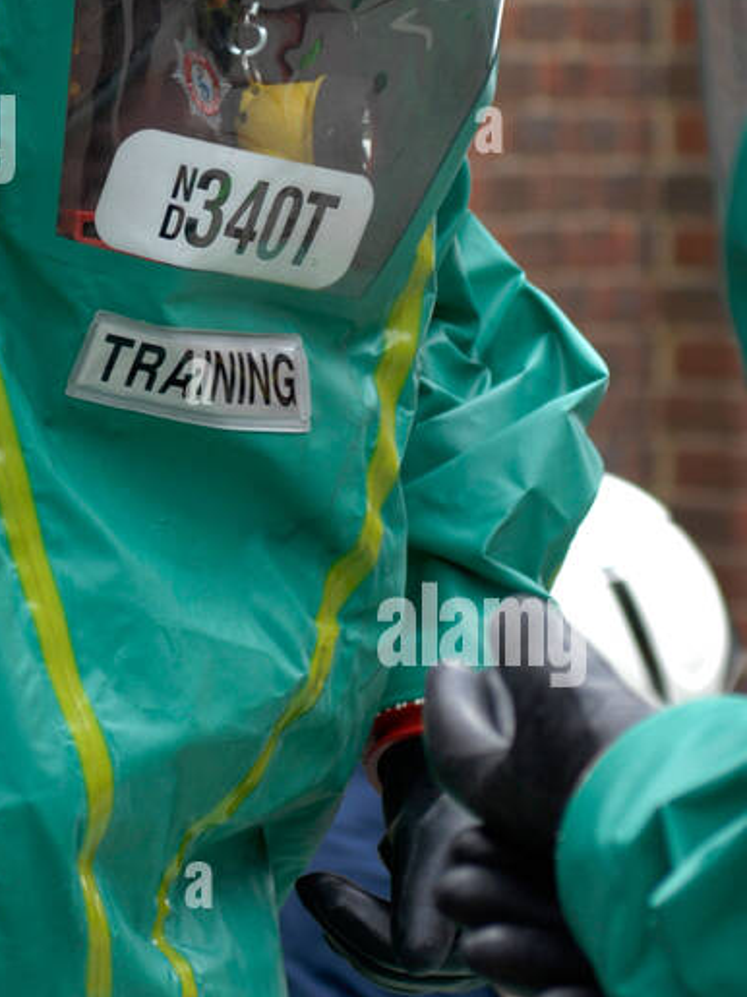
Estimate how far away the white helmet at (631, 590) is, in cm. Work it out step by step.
Edges: (580, 525), (729, 682)
Actual span ≈ 13.1 cm
Span in pixels = √((729 - 580)² + (682 - 525)²) = 216 px
Focal length ≈ 12330 px
Depth = focal length × actual span / span in pixels = 12330 × 13.1 / 216 = 747.8 cm
